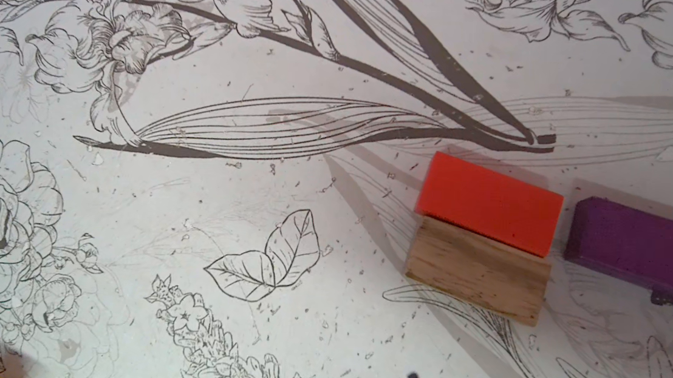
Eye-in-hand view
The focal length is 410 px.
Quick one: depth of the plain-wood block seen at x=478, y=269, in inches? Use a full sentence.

In this image, the depth of the plain-wood block seen at x=478, y=269 is roughly 7.6 inches.

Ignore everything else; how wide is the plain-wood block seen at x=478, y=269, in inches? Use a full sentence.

The width of the plain-wood block seen at x=478, y=269 is 1.2 inches.

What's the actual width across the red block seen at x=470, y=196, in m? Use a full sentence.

The breadth of the red block seen at x=470, y=196 is about 0.030 meters.

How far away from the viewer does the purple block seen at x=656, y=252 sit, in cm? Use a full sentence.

In camera coordinates, the purple block seen at x=656, y=252 has a depth of 18.2 centimeters.

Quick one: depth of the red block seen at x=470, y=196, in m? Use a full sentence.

The red block seen at x=470, y=196 appears at a camera distance of 0.200 meters.

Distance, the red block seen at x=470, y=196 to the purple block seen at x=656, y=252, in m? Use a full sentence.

distance from the red block seen at x=470, y=196 to the purple block seen at x=656, y=252 is roughly 0.080 meters

